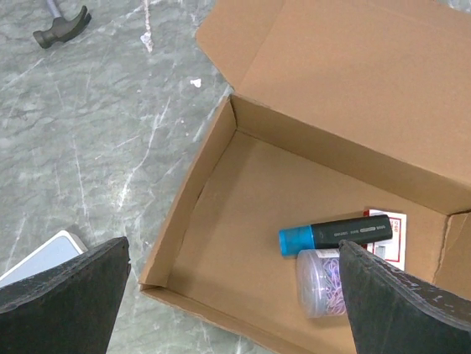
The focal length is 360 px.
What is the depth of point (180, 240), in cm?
34.9
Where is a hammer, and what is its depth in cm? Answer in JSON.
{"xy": [64, 29], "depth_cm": 39.5}
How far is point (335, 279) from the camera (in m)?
0.297
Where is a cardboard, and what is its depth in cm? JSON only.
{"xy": [395, 113], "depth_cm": 34.0}
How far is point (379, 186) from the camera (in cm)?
37.2
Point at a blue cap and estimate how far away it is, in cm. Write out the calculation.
Position in the image: (296, 240)
Edge pixels: (279, 243), (313, 238)
Size in pixels = √((313 - 279)² + (243 - 238)²) = 34 px
Real size ≈ 3.2 cm
Distance from the camera = focal length · real size / size in pixels = 360 · 3.2 / 34 = 33.9 cm
